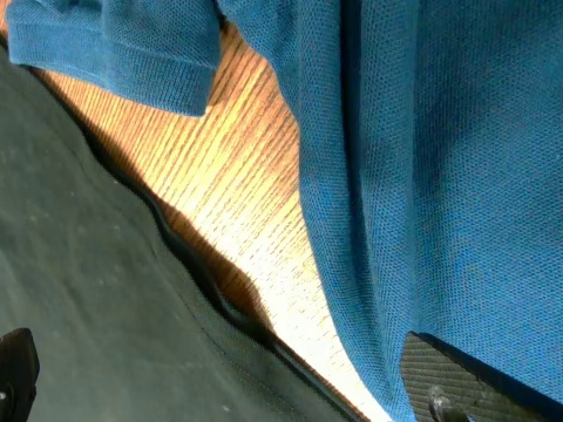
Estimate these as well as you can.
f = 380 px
Camera distance of the fabric at (47, 252)? In mm, please.
=> 228 millimetres.
Which way is the fabric at (47, 252), left or right of the gripper jaws?
=> Left, no doubt.
